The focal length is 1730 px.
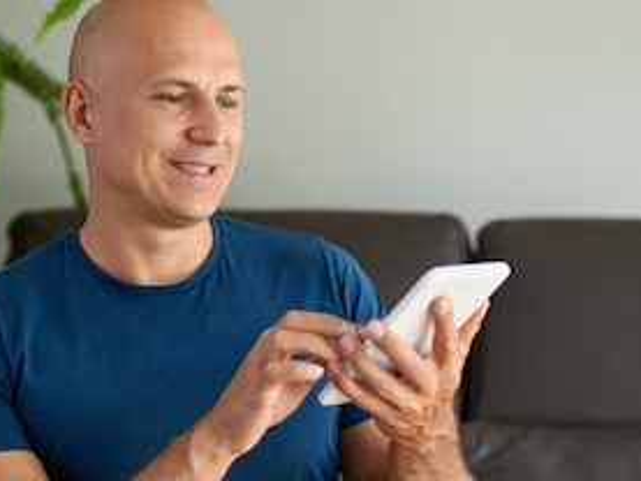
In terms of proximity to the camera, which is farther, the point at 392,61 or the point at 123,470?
the point at 392,61

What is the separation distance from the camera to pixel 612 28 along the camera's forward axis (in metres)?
2.58

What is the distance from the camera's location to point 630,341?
2.21m

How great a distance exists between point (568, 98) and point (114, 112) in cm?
120

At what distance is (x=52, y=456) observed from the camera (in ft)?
5.00

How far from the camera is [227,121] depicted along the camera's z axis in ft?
4.99

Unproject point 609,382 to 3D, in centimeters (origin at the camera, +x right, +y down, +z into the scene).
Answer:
(37, 18, 219)

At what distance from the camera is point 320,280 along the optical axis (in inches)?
63.0

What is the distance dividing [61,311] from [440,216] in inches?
34.3

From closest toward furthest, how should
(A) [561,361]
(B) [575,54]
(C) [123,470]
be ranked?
(C) [123,470]
(A) [561,361]
(B) [575,54]

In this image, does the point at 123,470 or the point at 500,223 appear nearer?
the point at 123,470

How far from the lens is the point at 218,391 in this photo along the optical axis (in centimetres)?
152

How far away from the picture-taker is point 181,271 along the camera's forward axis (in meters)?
1.57

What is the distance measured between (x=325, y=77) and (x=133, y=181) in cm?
116

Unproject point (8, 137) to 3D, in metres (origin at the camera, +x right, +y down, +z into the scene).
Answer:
(-0.49, -0.16, 2.74)

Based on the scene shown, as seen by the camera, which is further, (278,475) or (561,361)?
(561,361)

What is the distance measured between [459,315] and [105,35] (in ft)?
1.47

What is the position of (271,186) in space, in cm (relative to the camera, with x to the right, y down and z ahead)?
(-7, -8, 267)

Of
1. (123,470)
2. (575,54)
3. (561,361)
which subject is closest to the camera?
(123,470)

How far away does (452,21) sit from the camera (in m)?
2.61

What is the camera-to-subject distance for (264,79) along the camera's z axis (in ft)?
8.72

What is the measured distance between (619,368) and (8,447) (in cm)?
97

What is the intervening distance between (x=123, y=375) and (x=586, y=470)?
74 centimetres
